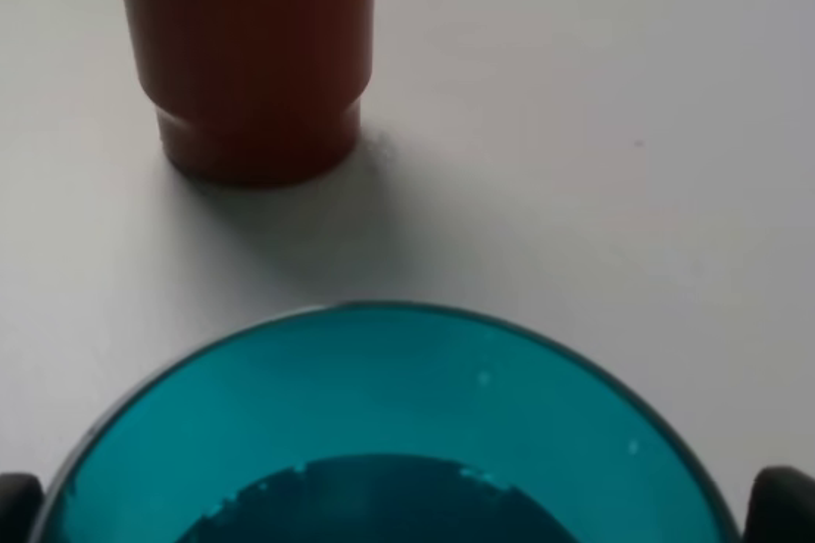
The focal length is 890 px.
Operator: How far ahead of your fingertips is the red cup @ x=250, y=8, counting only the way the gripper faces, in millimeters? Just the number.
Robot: 149
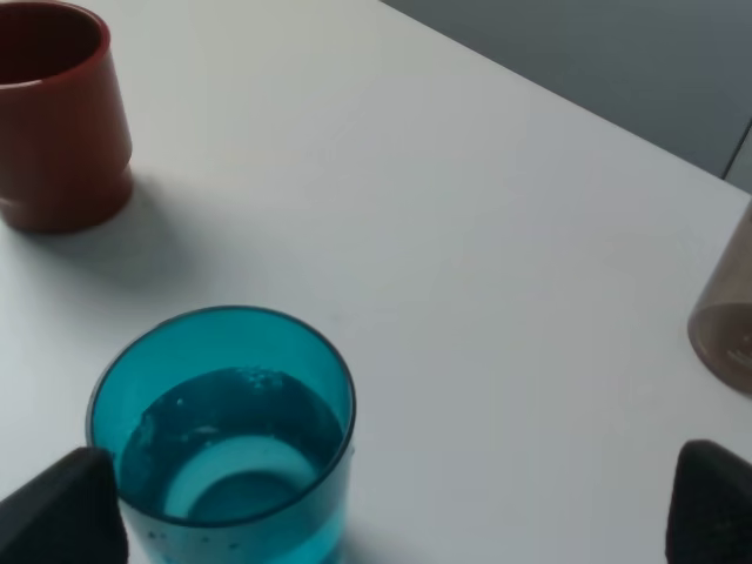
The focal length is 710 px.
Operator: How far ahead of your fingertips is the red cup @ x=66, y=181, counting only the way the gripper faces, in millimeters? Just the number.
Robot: 229
